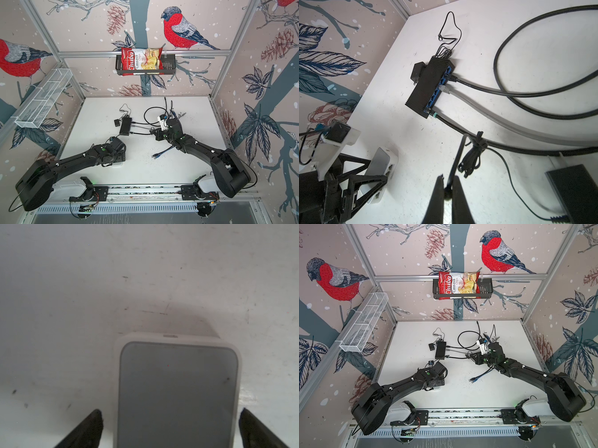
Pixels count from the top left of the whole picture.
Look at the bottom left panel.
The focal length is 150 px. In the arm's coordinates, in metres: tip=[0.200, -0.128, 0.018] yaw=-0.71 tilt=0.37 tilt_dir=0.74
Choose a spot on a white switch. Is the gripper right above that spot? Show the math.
White switch: at (177, 403)
Spot straight below the gripper: (168, 417)
Gap right in the image ≈ 0.005 m
Gap up in the image ≈ 0.013 m
Image right, in the arm's axes = (cos(yaw), sin(yaw)) = (cos(-0.71), sin(-0.71)) = (0.758, -0.652)
Image up, in the arm's axes = (-sin(yaw), cos(yaw)) = (0.652, 0.758)
Move = gap right × image right + gap up × image up = 0.005 × (0.758, -0.652) + 0.013 × (0.652, 0.758) = (0.012, 0.007) m
Target = tip + move = (0.200, -0.128) + (0.012, 0.007) = (0.212, -0.121) m
Distance to move = √(0.012² + 0.007²) = 0.014 m
Lined up (within 0.02 m)? 0.014 < 0.02, so yes
